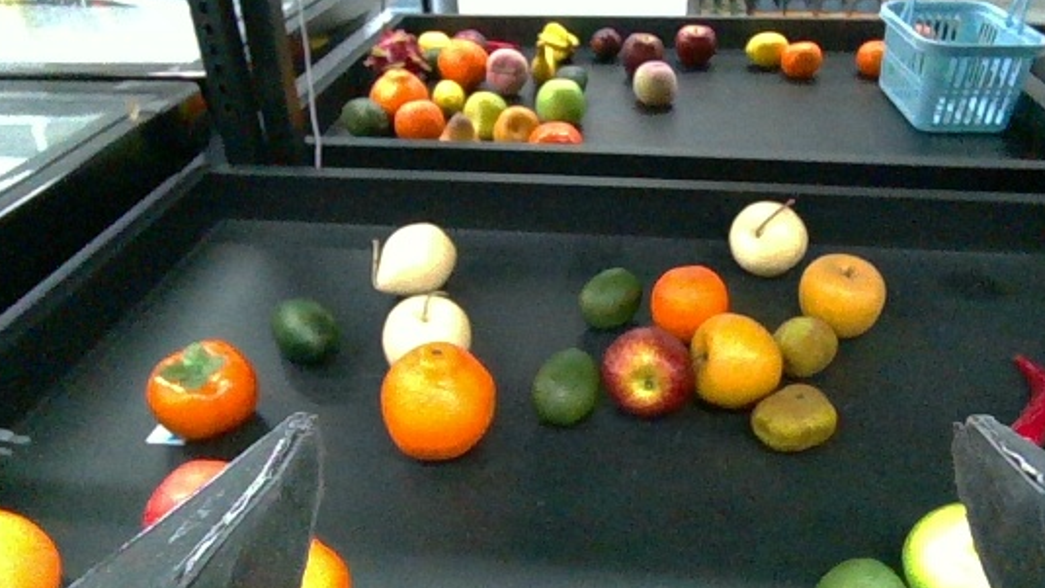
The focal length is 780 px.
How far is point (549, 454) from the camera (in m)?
0.669
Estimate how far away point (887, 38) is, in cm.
136.0
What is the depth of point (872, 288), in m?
0.774
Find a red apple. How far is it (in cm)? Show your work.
Position in the image: (649, 368)
Edges: (633, 328), (662, 415)
Apparent size = √((662 − 633)² + (415 − 328)²) = 92 px
Physical size ≈ 8.2 cm
Depth = focal length × physical size / apparent size = 780 × 8.2 / 92 = 69.5 cm
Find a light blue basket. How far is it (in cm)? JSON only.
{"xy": [961, 55], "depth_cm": 118.7}
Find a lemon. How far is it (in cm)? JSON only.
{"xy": [766, 45], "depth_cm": 152.7}
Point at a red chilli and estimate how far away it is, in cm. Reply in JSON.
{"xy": [1044, 411], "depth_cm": 66.4}
